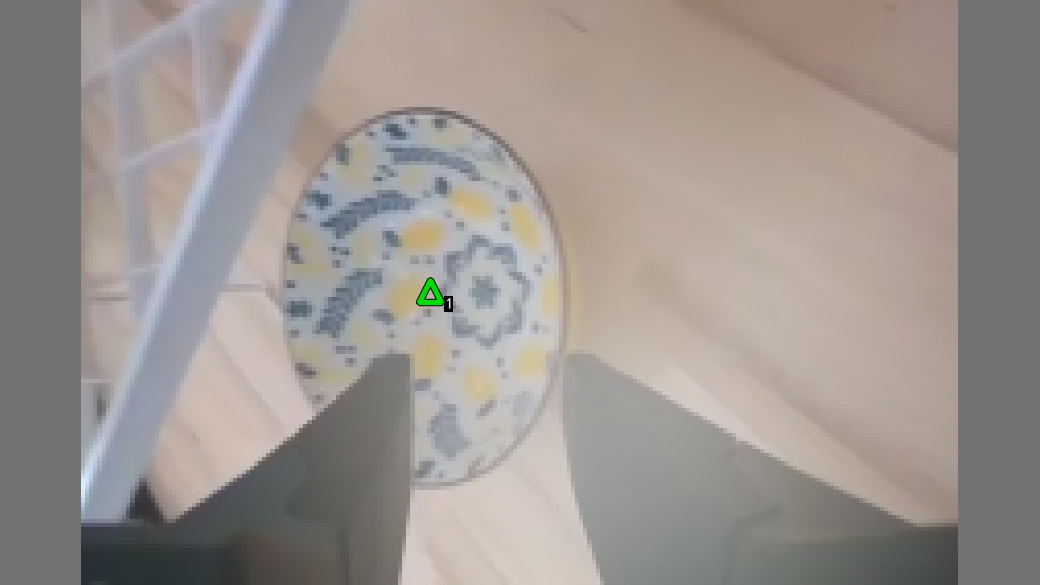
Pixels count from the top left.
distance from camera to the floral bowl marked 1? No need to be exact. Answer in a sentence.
That's 28cm.

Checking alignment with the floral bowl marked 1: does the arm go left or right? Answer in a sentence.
I'm going with left.

